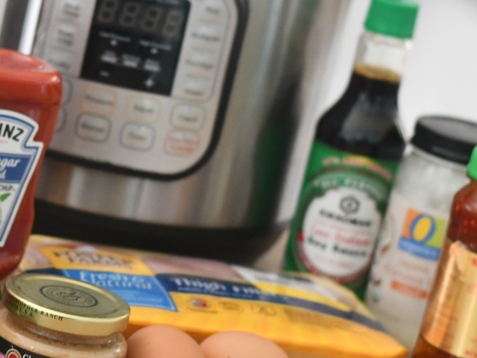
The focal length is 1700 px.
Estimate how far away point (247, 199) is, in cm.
108.2
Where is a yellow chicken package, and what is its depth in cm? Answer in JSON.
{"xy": [235, 306], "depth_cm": 96.0}
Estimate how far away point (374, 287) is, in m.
1.028
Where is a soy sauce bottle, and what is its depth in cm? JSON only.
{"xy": [354, 155], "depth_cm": 102.3}
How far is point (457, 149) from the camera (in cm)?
99.0
